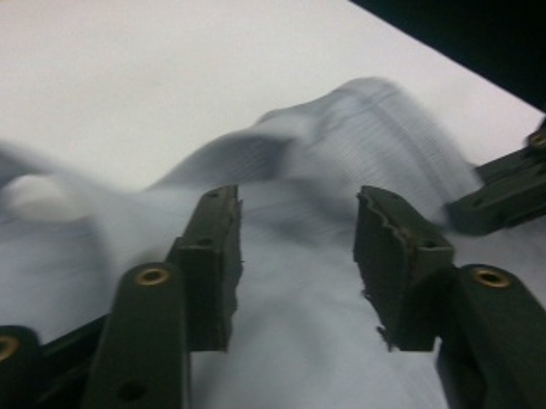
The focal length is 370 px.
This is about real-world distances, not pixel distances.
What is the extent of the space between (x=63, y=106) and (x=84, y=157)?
0.049 m

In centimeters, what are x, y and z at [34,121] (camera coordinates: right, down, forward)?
(-14.9, -5.2, 22.7)

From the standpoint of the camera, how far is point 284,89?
31.3 centimetres

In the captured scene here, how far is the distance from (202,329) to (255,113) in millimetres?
228

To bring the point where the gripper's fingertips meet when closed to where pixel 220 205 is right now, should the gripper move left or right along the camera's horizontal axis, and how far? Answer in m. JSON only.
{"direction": "left", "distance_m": 0.021}

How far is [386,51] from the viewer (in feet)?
1.301

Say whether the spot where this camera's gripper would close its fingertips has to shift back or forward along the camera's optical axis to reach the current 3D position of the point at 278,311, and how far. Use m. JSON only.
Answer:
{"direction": "forward", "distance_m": 0.056}

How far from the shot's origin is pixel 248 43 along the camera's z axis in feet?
1.126

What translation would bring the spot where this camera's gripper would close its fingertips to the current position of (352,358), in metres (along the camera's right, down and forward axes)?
(0.027, 0.066, 0.051)

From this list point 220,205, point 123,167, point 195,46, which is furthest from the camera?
point 195,46

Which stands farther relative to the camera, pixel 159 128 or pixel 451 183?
pixel 159 128

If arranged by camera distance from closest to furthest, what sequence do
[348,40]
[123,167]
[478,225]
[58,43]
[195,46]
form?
[478,225]
[123,167]
[58,43]
[195,46]
[348,40]

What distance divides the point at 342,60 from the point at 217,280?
13.35 inches

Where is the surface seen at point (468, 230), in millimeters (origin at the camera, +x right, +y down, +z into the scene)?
(86, 12, 164)

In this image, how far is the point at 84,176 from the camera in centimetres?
21.1

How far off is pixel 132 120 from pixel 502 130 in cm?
33.3

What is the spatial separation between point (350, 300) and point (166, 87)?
0.670ft

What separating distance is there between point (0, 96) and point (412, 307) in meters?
0.272

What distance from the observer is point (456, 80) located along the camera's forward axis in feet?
1.291

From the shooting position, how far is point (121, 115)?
9.79 inches

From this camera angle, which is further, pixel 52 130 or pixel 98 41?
pixel 98 41

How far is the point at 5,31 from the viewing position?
272 millimetres

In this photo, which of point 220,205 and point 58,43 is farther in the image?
point 58,43

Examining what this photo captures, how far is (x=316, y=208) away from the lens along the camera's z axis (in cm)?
18.3

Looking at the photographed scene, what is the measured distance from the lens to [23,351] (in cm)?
5.5

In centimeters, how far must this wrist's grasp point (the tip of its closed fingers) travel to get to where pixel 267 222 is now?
7.2

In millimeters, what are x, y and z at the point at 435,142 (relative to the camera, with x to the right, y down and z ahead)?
(77, -30, 178)
